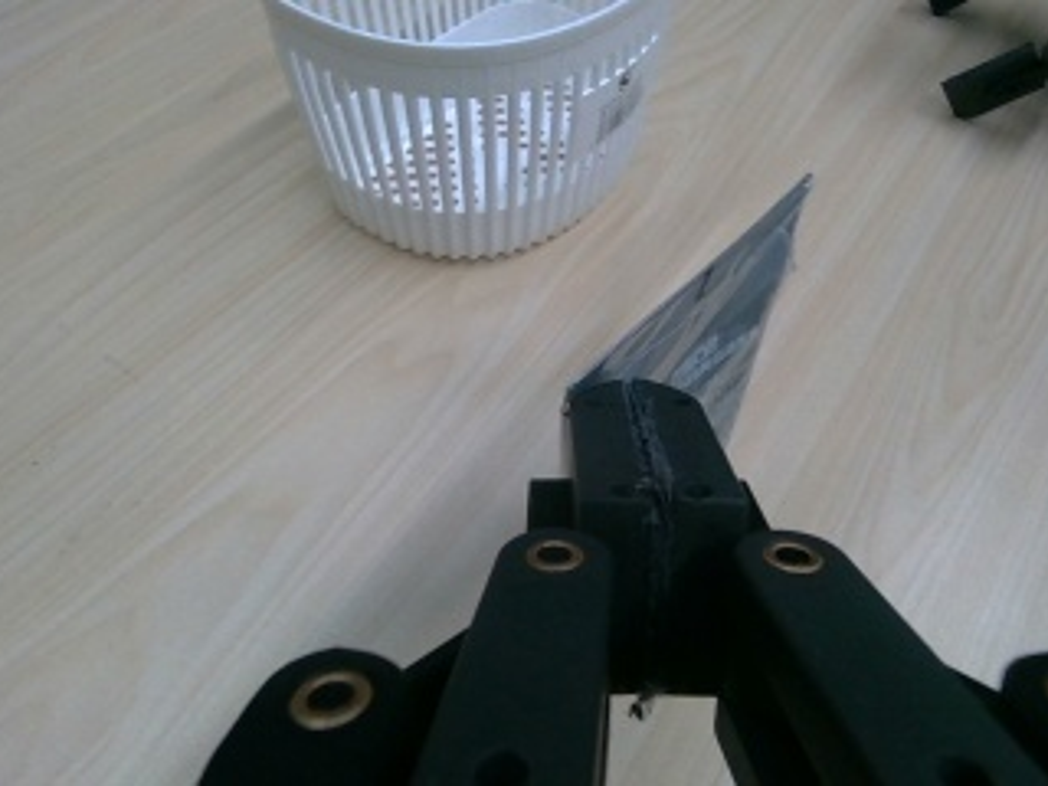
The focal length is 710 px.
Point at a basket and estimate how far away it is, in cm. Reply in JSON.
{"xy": [469, 112], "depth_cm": 22.4}
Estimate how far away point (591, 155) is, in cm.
26.9
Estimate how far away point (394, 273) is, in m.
0.29
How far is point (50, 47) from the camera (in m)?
0.35
